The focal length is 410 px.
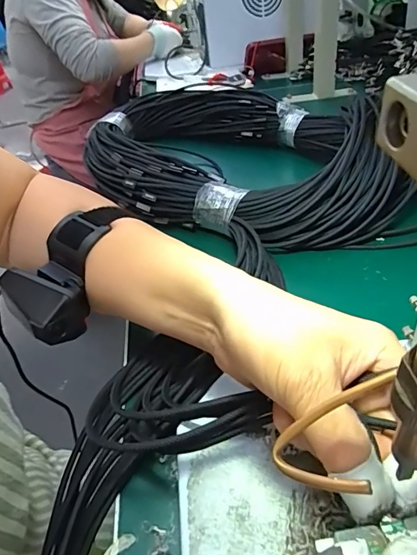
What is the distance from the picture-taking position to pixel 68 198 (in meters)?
0.309

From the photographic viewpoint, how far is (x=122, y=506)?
0.233 metres

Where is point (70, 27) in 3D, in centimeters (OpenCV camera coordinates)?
(-30.1, -54.5, 86.8)

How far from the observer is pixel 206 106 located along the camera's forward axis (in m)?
0.583

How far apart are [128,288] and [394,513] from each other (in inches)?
6.99

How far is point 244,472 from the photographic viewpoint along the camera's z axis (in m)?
0.225

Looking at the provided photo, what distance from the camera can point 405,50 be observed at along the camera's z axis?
2.398 ft

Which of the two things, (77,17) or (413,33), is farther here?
(77,17)

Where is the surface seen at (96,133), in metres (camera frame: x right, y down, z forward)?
(-0.143, -0.186, 0.519)

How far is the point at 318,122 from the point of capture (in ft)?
1.661

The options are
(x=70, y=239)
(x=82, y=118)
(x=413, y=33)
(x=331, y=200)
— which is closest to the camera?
(x=70, y=239)

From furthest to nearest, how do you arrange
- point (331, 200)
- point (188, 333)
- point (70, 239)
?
1. point (331, 200)
2. point (70, 239)
3. point (188, 333)

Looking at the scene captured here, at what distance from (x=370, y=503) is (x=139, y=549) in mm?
121

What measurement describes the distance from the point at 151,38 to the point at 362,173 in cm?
83.3

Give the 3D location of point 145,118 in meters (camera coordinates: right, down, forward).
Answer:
(-0.095, -0.241, 0.608)

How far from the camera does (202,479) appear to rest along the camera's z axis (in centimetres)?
22.4

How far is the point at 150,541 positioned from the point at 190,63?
1.070 meters

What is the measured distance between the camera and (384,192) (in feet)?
1.192

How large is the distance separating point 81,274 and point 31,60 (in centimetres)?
95.4

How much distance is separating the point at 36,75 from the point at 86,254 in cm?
95.5

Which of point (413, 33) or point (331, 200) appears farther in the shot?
point (413, 33)

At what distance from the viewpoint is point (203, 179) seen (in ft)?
1.354

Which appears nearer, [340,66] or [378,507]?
[378,507]
